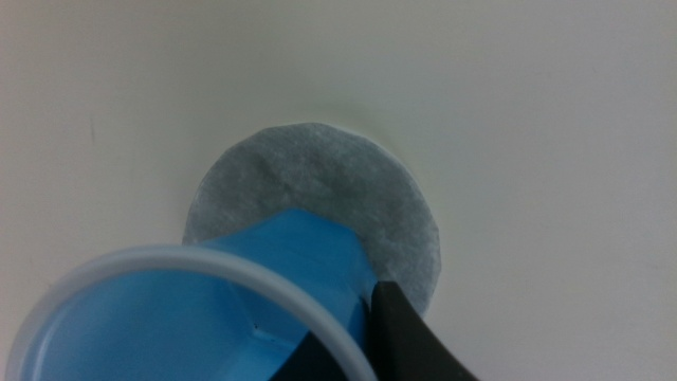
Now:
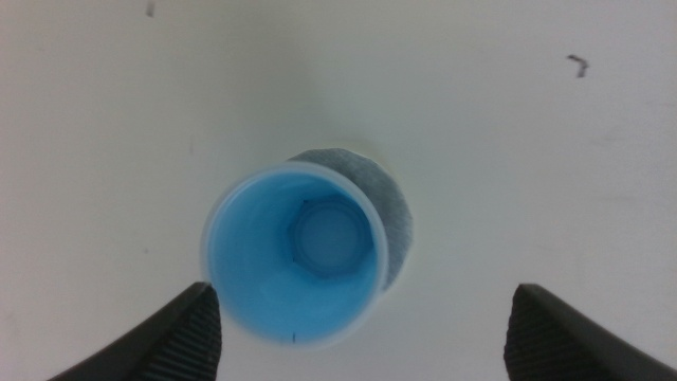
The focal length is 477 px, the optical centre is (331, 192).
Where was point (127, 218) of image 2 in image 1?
[13, 243]
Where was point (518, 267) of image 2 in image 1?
[611, 297]
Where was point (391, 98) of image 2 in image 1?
[395, 34]
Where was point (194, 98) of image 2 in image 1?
[83, 56]
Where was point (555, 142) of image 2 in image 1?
[675, 91]
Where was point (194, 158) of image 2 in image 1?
[94, 149]
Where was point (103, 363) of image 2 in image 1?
on the gripper
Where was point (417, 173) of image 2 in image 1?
[442, 155]
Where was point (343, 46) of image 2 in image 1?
out of view
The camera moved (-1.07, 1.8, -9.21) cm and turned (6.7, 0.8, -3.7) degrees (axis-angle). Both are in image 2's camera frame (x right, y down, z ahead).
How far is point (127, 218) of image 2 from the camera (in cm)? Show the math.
Same point in image 1: (13, 243)
Lens distortion: small
Corrected for the turn = (13, 243) rotated by (-6.7, -0.8, 3.7) degrees = (-7, 280)
Shift in x = -7 - 127 = -134 px
Pixels from centre = -7 - 331 = -338 px
Depth = (focal length * move right - pixels from centre * move ahead) / shift = (477 * (-1.07) - (-338) * (-9.21)) / (-134) = (-510.39 - 3112.98) / (-134) = -3623.37 / (-134) = 27.0 cm
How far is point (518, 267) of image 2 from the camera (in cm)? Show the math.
Same point in image 1: (611, 297)
Lens distortion: small
Corrected for the turn = (611, 297) rotated by (-6.7, -0.8, 3.7) degrees = (603, 375)
Shift in y = 375 - 267 = 108 px
Pixels from centre = 375 - 192 = 183 px
Depth = (focal length * move down - pixels from centre * move ahead) / shift = (477 * 1.8 - 183 * (-9.21)) / 108 = (858.6 - (-1685.43)) / 108 = 2544.03 / 108 = 23.6 cm
